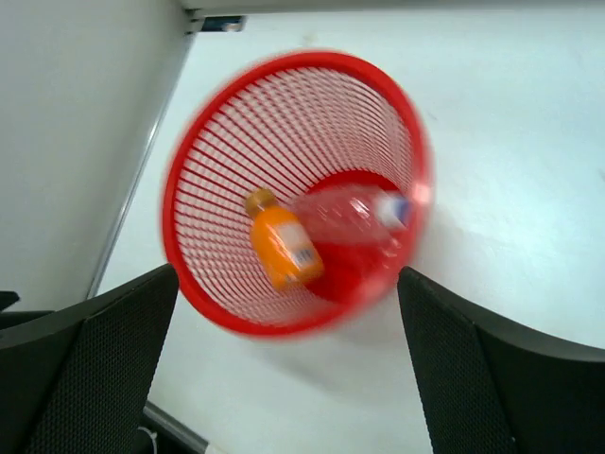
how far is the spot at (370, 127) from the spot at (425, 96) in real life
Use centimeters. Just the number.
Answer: 15.0
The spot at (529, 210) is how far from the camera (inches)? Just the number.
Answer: 16.2
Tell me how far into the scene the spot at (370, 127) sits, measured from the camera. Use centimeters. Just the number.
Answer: 39.2
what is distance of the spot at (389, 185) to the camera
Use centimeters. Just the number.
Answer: 45.7
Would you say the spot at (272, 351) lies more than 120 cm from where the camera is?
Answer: No.
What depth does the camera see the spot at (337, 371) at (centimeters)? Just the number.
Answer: 46.8
